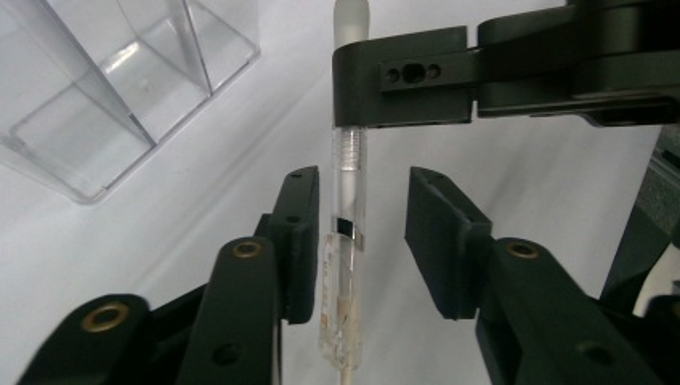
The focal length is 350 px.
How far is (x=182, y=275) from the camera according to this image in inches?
6.39

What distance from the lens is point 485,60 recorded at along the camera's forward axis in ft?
0.247

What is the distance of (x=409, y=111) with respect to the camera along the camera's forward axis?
0.093 m

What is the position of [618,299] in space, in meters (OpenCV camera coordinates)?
(0.157, 0.060, 0.195)

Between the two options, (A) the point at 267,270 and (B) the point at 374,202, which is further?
(B) the point at 374,202

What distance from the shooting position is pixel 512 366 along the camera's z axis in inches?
2.54

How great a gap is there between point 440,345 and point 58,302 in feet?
0.579

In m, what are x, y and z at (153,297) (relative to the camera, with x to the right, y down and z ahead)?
(-0.085, 0.048, 0.158)

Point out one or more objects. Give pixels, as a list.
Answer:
- clear plastic pen (348, 241)

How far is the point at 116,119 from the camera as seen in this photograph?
0.566 feet

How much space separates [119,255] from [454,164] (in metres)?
0.181

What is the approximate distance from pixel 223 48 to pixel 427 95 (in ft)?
0.408

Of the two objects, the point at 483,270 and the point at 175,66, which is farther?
the point at 175,66

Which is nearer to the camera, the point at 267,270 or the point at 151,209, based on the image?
the point at 267,270

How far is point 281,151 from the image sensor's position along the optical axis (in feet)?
0.617

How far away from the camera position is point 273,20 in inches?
8.40

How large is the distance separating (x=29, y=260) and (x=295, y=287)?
150 millimetres

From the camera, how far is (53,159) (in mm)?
164
